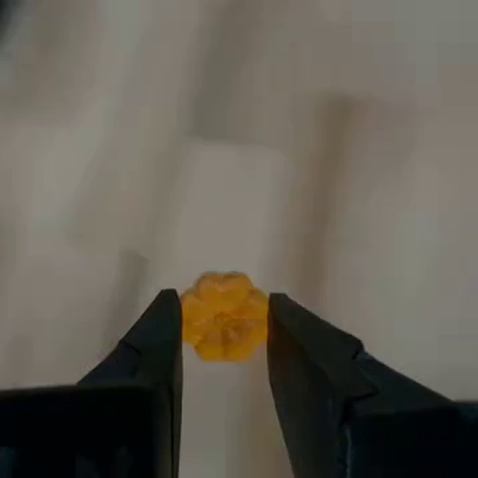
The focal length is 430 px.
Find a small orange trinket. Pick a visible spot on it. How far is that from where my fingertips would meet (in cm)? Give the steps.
Where the fingertips would meet: at (245, 318), depth ≈ 11.0 cm
Small orange trinket: at (226, 316), depth ≈ 10.5 cm
Forward = object depth - fingertip depth = 10.5 - 11.0 = -0.5 cm
Right of the fingertips ≈ -0.5 cm
Down from the fingertips ≈ -0.1 cm
Straight-line distance = sqrt(forward^2 + right^2 + down^2) = sqrt((-0.5)^2 + (-0.5)^2 + (-0.1)^2) = 0.7 cm
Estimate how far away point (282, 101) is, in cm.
17.4
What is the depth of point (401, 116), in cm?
16.1
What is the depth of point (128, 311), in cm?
16.6
